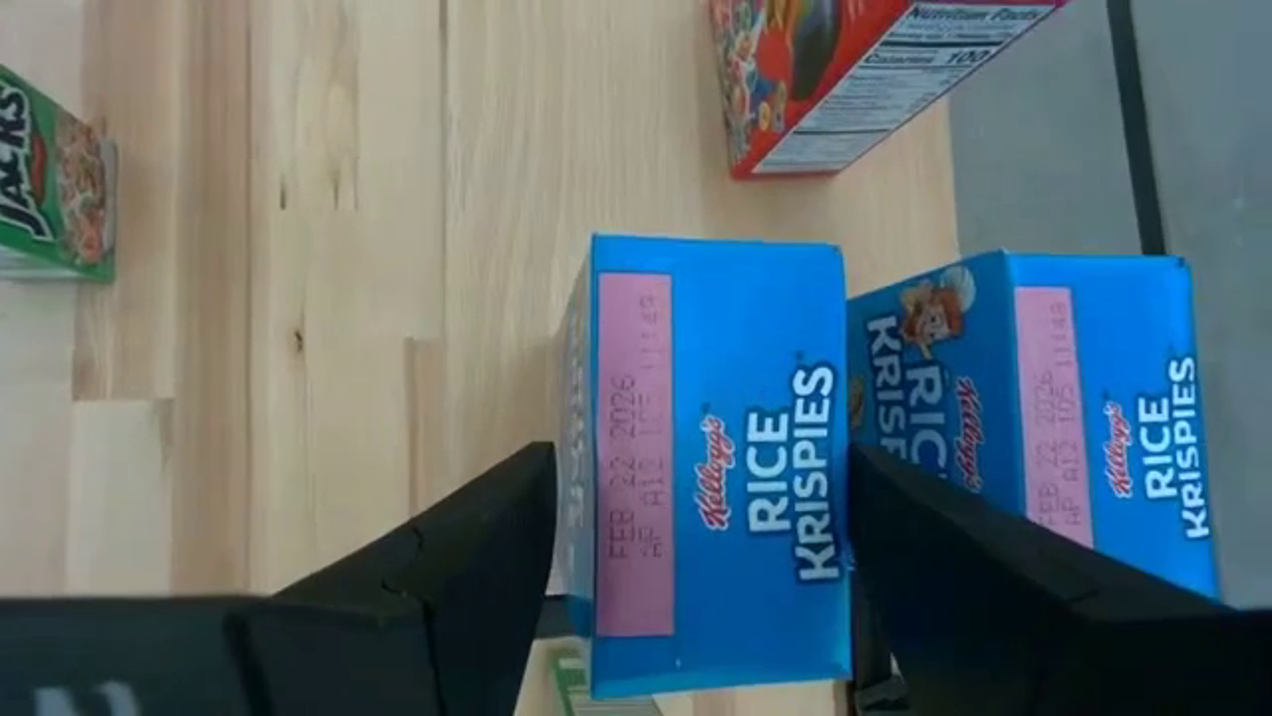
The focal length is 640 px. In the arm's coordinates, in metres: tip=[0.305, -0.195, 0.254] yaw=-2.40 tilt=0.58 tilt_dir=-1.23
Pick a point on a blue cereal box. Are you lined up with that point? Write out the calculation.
Blue cereal box: pixel (704, 337)
Going straight down, the gripper lands at: (702, 472)
Offset right in the image ≈ -0.004 m
Offset up in the image ≈ 0.021 m
Image right, in the arm's axes = (cos(yaw), sin(yaw)) = (cos(-2.40), sin(-2.40)) = (-0.737, -0.675)
Image up, in the arm's axes = (-sin(yaw), cos(yaw)) = (0.675, -0.737)
Move = offset right × image right + offset up × image up = -0.004 × (-0.737, -0.675) + 0.021 × (0.675, -0.737) = (0.017, -0.013) m
Target = tip + move = (0.305, -0.195) + (0.017, -0.013) = (0.322, -0.208) m
Length of the move = √(0.017² + (-0.013)²) = 0.021 m
Lined up (within 0.02 m)? 0.021 ≥ 0.02, so no
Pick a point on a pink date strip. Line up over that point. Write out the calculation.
Pink date strip: pixel (633, 295)
Going straight down, the gripper lands at: (702, 472)
Offset right in the image ≈ -0.015 m
Offset up in the image ≈ 0.028 m
Image right, in the arm's axes = (cos(yaw), sin(yaw)) = (cos(-2.40), sin(-2.40)) = (-0.737, -0.675)
Image up, in the arm's axes = (-sin(yaw), cos(yaw)) = (0.675, -0.737)
Move = offset right × image right + offset up × image up = -0.015 × (-0.737, -0.675) + 0.028 × (0.675, -0.737) = (0.030, -0.011) m
Target = tip + move = (0.305, -0.195) + (0.030, -0.011) = (0.335, -0.206) m
Length of the move = √(0.030² + (-0.011)²) = 0.032 m
Lined up before the move (within 0.02 m)? 0.032 ≥ 0.02, so no
